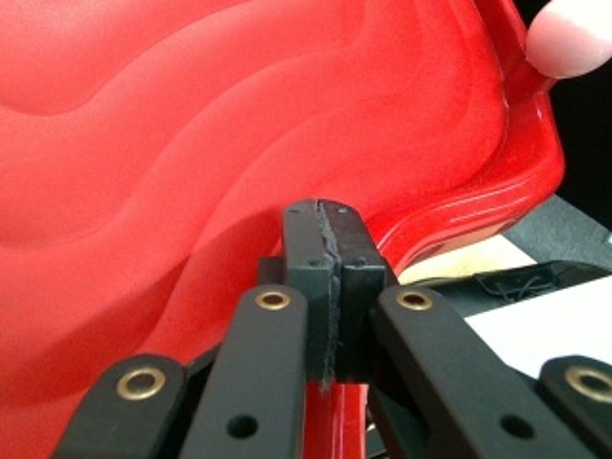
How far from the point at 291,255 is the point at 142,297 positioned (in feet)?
0.120

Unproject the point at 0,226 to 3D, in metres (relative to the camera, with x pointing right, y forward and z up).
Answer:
(-0.060, 0.077, 0.001)

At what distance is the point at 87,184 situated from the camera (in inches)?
3.42

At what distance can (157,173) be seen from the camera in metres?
0.096

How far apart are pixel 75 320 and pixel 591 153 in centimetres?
137.0

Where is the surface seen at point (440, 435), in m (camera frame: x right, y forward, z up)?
(0.017, 0.052, -0.025)

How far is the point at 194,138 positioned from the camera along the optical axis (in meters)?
0.103

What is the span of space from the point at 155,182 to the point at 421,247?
0.252 feet

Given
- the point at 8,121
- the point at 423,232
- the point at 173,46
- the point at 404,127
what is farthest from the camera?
the point at 404,127

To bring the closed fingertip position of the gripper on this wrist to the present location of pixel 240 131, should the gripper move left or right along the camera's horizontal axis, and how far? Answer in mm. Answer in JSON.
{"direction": "left", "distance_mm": 19}

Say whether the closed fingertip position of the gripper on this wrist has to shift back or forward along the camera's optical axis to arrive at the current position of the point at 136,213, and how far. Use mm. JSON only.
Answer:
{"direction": "back", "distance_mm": 20}

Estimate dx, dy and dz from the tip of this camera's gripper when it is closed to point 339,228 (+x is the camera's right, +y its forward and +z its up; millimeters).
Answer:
(6, -20, 2)

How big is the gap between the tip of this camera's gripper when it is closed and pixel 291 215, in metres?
0.017

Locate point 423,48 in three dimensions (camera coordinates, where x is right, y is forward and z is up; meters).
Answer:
(0.043, 0.156, 0.067)

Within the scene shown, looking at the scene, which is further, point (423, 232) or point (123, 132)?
point (423, 232)

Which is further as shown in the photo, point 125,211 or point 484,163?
point 484,163

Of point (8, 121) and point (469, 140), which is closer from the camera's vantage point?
point (8, 121)

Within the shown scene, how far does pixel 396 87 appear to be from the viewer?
0.479 feet

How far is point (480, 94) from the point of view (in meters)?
0.171

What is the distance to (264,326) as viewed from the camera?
64mm

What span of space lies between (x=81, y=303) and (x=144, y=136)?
0.132 feet

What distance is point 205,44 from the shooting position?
0.105 meters

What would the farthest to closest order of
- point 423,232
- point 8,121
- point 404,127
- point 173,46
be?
point 404,127 > point 423,232 > point 173,46 > point 8,121

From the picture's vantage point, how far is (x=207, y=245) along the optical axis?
10.2 cm

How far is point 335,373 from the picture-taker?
85 millimetres

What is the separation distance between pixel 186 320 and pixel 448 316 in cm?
5.9

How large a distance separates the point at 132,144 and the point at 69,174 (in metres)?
0.016
